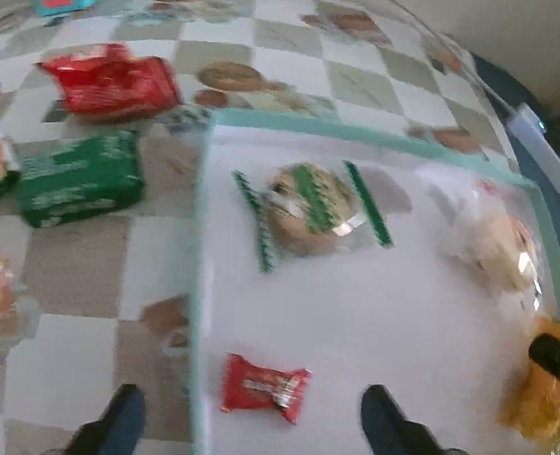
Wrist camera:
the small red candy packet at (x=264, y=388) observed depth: 15 cm
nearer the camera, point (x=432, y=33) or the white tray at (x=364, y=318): the white tray at (x=364, y=318)
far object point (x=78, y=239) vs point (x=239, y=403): point (x=78, y=239)
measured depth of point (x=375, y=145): 23 cm
